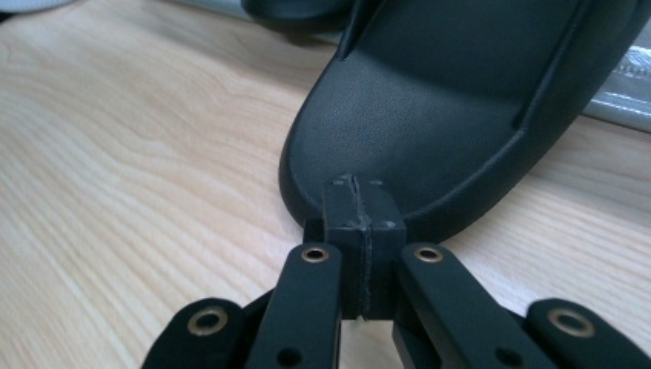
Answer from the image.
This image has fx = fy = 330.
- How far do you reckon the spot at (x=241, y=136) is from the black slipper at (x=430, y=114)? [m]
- 0.105 m
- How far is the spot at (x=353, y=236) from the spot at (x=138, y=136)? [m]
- 0.173 m
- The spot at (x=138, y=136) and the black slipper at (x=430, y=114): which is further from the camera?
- the spot at (x=138, y=136)
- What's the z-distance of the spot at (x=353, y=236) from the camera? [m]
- 0.076 m
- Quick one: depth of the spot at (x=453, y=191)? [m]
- 0.093 m
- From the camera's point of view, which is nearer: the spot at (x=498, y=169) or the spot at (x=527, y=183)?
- the spot at (x=498, y=169)
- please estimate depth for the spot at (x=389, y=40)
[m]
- 0.143 m
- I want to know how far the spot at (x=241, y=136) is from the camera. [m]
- 0.178 m
